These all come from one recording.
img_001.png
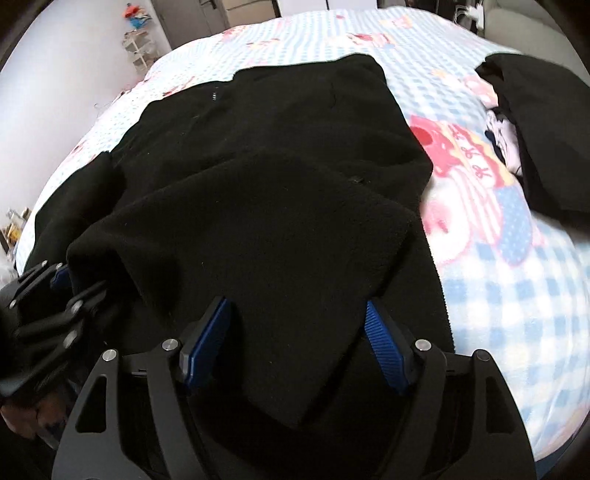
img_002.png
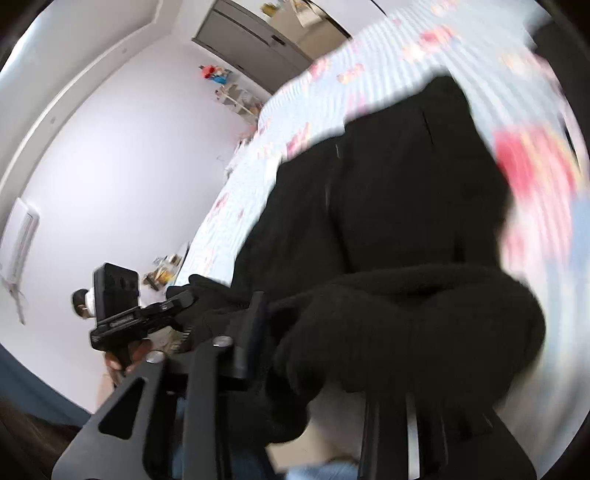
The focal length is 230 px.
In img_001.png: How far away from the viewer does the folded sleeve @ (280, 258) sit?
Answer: approx. 13.3cm
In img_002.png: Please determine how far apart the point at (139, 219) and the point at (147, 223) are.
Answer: approx. 9.9cm
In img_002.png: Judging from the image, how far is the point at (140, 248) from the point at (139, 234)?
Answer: approx. 13.3cm
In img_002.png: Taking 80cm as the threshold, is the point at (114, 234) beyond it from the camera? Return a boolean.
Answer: true
